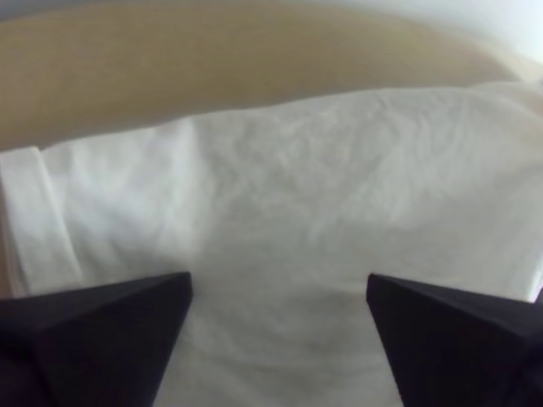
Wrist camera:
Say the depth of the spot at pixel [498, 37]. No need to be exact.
49 centimetres.

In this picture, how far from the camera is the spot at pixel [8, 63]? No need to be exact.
13 centimetres.

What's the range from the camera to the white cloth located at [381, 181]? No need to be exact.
14 centimetres.

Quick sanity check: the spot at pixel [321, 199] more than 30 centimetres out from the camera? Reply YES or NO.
NO.

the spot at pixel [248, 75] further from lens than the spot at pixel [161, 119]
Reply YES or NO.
YES.

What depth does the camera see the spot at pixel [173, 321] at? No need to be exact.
9 centimetres.

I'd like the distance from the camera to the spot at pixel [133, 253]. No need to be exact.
11 centimetres.

